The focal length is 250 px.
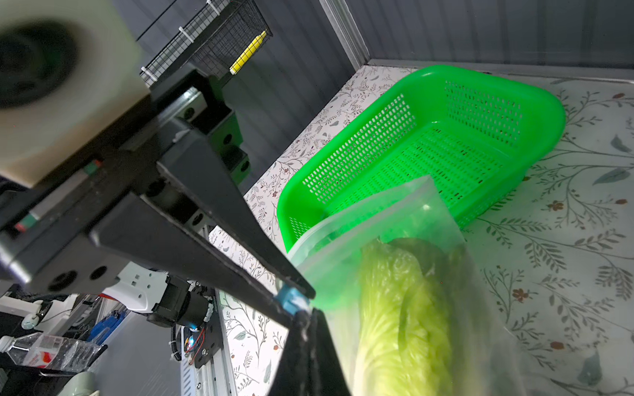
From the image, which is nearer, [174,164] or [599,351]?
[174,164]

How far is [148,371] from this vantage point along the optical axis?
586 mm

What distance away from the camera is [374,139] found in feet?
1.569

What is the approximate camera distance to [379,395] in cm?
16.4

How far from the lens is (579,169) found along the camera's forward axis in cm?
31.2

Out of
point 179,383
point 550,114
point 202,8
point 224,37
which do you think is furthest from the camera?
point 224,37

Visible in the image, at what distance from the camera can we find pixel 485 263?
12.53 inches

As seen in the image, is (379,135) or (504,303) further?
(379,135)

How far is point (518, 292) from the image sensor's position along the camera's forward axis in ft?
0.943

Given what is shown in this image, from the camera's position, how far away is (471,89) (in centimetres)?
36.5

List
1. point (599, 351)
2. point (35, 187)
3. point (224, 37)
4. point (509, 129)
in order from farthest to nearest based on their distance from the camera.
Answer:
point (224, 37) > point (509, 129) > point (599, 351) > point (35, 187)

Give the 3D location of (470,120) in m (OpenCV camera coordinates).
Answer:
(0.249, -0.119, 0.401)

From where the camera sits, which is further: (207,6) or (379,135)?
(207,6)

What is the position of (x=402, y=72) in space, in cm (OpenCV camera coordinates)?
(21.9, -30.3, 62.5)

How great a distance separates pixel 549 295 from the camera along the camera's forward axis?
0.272 metres

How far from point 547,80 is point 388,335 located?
468 mm

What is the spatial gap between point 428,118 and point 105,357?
1.048 metres

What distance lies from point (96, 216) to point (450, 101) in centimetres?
47.9

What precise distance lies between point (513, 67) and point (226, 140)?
0.553 m

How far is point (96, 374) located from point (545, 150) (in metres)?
1.098

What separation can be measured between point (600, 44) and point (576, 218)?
0.870 ft

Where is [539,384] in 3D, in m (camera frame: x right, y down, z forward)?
(0.209, 0.163, 0.247)

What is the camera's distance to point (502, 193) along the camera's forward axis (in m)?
0.322
